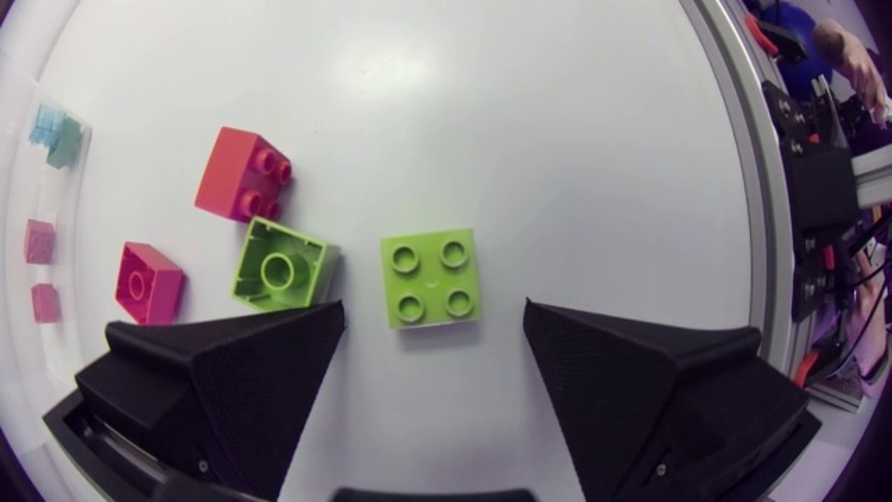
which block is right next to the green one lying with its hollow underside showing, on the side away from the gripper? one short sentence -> A red block with studs is right next to it.
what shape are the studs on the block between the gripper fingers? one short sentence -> The studs are round, like short hollow cylinders.
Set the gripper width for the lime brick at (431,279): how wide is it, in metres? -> 0.031
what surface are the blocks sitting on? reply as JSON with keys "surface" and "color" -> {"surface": "smooth flat tabletop", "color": "white"}
